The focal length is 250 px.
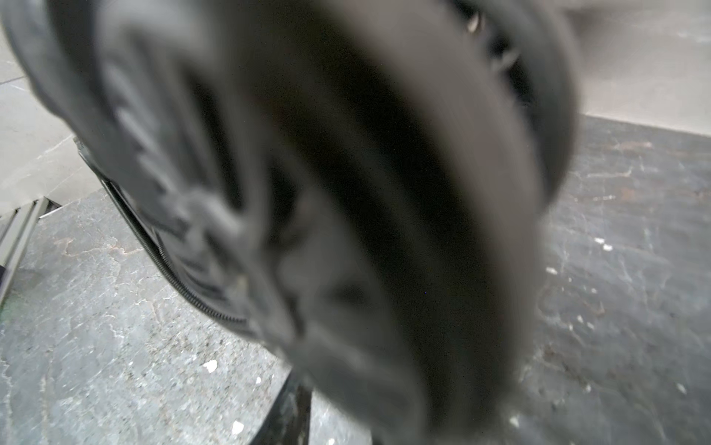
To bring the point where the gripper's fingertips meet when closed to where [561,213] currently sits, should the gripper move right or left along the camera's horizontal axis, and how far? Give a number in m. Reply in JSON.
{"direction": "right", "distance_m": 0.204}

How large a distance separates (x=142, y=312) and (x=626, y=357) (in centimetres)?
38.8

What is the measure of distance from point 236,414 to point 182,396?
0.050 metres

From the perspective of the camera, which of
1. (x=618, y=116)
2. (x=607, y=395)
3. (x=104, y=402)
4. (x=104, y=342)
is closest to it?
(x=607, y=395)

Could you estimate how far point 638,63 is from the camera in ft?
0.969

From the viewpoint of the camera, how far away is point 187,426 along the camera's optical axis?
0.173 metres

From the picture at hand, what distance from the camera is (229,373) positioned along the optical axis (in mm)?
192

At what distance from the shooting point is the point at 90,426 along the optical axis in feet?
0.608

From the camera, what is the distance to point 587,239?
21.1 cm

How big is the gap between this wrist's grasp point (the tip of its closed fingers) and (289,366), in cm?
11.4

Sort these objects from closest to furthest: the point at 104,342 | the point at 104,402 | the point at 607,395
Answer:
the point at 607,395 → the point at 104,402 → the point at 104,342

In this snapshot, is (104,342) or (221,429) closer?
(221,429)

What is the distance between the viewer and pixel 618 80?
312 mm

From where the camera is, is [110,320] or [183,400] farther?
[110,320]

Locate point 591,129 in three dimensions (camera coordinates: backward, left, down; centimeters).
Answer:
(-31.3, -31.0, -10.9)

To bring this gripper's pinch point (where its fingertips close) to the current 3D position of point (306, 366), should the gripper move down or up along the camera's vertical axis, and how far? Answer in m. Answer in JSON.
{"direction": "up", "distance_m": 0.022}

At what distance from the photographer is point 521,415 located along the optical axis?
0.144m

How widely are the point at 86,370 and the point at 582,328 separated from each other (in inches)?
15.49

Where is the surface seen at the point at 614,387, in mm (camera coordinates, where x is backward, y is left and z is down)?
(-145, -157, 89)

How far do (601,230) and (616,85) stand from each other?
231 mm

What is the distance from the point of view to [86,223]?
390mm

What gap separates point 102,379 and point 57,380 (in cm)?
4.7

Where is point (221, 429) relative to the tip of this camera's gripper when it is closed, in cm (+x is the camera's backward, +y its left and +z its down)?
(-7.3, 8.4, 7.9)

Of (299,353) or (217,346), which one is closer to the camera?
(299,353)

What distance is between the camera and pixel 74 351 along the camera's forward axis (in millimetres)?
233

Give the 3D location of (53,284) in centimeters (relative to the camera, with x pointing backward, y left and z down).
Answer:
(-30.5, 35.9, 7.1)

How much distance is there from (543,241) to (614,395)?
11.0 centimetres
